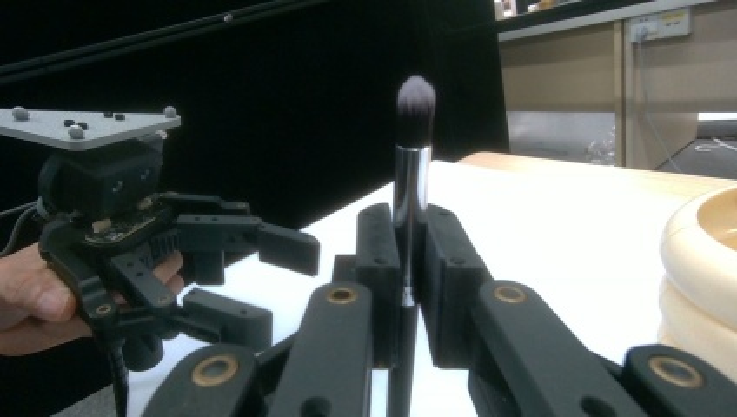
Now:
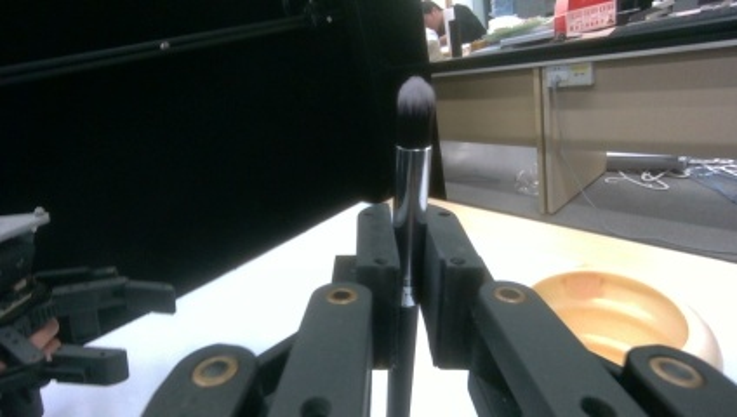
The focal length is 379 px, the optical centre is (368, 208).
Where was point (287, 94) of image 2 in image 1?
[347, 64]
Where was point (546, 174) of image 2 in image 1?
[625, 142]
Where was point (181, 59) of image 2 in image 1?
[244, 31]
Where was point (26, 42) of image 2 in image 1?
[108, 21]
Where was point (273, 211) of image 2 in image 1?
[334, 183]
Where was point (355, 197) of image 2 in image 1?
hidden
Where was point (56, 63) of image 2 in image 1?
[133, 39]
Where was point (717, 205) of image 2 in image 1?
out of view
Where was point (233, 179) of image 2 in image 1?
[295, 151]
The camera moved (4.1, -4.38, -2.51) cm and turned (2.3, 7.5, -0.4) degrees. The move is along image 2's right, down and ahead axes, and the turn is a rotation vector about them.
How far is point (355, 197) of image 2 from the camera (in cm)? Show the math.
Match in image 1: hidden, so can't triangulate
Depth ≈ 149.8 cm
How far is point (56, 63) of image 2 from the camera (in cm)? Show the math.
Match in image 1: (133, 39)
Lens distortion: small
Corrected for the turn = (133, 39) rotated by (-2.3, -7.5, 0.4) degrees = (64, 40)
Shift in y = 40 - 63 = -23 px
Pixels from centre = 40 - 208 = -168 px
Depth = (focal length * move down - pixels from centre * move ahead) / shift = (379 * (-4.38) - (-168) * (-2.51)) / (-23) = (-1660.02 - 421.68) / (-23) = -2081.7 / (-23) = 90.5 cm
